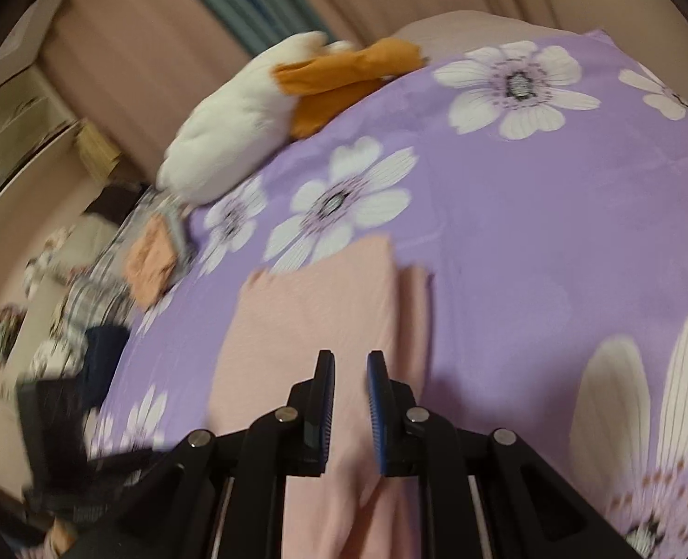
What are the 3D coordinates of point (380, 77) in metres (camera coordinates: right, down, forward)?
(0.066, -0.382, 0.438)

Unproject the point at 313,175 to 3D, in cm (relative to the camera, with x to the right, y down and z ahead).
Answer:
(-5.3, -17.8, 46.5)

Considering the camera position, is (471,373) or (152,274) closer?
(471,373)

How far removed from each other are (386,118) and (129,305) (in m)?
1.123

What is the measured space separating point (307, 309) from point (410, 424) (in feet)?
0.544

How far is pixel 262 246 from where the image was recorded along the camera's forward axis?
0.436 m

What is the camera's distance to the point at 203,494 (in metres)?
0.047

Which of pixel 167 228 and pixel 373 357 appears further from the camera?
pixel 167 228

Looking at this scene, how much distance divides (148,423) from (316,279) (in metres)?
0.394

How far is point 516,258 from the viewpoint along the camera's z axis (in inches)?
6.99

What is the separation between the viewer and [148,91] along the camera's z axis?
0.988m

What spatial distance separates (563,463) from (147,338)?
0.767 metres

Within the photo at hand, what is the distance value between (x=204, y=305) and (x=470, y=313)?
424 mm

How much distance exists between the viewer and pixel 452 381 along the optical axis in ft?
0.513

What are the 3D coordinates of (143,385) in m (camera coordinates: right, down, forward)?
(-0.398, 0.206, 0.433)

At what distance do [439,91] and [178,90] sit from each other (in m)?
1.369

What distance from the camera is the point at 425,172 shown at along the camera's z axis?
1.007ft

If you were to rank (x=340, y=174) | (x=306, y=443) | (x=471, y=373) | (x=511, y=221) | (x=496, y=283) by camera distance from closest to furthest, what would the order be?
(x=306, y=443)
(x=471, y=373)
(x=496, y=283)
(x=511, y=221)
(x=340, y=174)

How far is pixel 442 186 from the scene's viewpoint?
273mm

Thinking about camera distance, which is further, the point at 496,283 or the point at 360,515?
the point at 496,283

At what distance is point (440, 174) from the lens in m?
0.288

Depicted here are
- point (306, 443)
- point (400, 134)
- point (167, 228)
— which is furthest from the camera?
point (167, 228)

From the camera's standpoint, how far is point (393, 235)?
27.2cm
